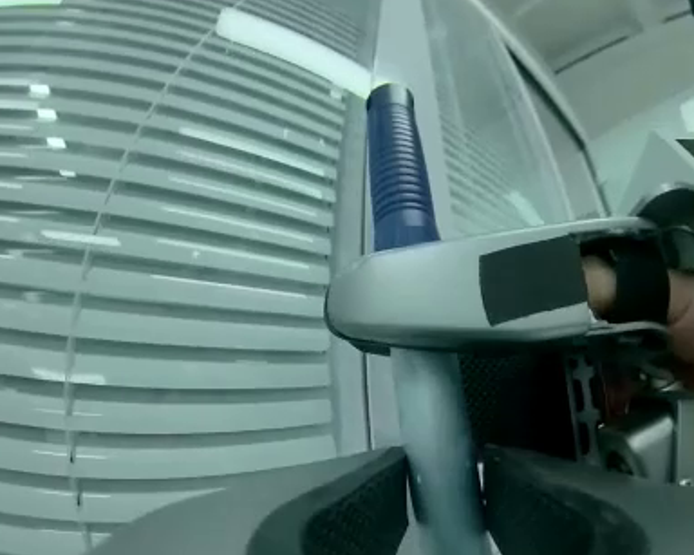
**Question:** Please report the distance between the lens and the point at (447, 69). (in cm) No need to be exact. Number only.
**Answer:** 40

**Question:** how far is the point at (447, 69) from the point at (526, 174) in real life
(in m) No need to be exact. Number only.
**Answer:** 0.24

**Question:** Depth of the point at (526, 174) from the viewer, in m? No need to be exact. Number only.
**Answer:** 0.43

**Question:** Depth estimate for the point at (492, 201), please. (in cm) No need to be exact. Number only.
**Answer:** 32

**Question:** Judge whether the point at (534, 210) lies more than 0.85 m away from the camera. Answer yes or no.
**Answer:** no

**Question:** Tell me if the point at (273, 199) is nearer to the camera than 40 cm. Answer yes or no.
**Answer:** yes

